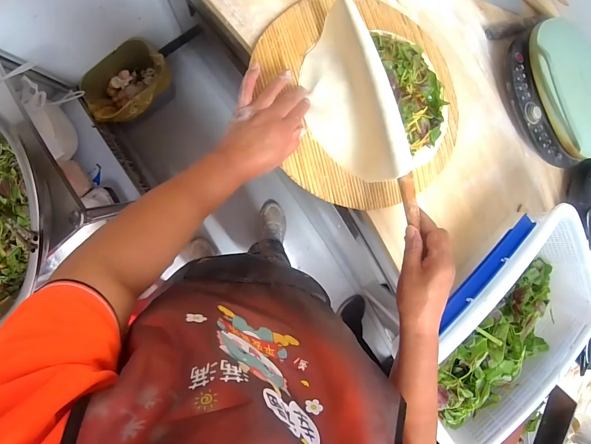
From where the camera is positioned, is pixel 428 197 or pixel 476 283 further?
pixel 428 197

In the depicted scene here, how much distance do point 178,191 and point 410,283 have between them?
11.35 inches

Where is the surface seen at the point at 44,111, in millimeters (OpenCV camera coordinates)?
(-618, -303, 683)

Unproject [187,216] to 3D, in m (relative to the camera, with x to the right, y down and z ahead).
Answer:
(-0.125, -0.008, 0.393)

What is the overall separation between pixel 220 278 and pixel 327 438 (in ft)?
0.749

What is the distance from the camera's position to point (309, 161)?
1.699ft

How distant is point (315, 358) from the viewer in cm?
31.8

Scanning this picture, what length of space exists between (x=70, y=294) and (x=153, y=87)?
0.914 metres

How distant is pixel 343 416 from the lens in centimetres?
26.4

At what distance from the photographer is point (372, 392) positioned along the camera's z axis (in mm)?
302

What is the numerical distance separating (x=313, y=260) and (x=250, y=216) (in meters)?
0.349

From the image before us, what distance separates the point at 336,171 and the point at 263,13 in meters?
0.285

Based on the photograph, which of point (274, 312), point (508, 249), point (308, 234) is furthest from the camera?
point (308, 234)

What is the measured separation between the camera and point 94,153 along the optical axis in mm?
888

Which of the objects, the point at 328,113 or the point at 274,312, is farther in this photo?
the point at 328,113

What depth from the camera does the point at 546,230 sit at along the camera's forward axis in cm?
46.9

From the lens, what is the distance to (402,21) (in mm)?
523

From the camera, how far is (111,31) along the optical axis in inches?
32.58

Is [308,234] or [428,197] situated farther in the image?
[308,234]

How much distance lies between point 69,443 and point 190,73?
4.481 ft

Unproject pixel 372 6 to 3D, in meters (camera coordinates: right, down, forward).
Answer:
(0.149, -0.369, 0.509)

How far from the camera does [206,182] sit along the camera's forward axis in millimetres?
408

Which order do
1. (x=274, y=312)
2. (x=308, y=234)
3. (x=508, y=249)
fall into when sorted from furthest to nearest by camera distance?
1. (x=308, y=234)
2. (x=508, y=249)
3. (x=274, y=312)
